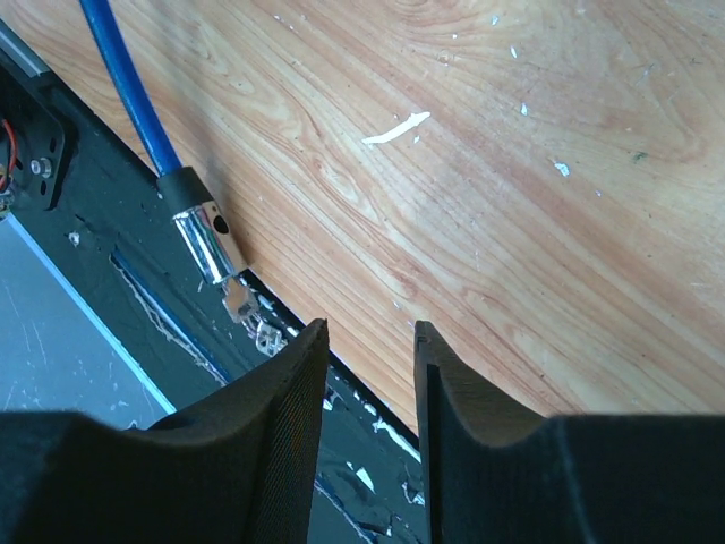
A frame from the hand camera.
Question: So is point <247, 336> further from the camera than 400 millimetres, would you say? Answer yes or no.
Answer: No

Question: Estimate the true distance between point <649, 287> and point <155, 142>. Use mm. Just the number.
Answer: 234

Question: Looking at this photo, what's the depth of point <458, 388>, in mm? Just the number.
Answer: 90

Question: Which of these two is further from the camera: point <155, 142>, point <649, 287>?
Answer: point <155, 142>

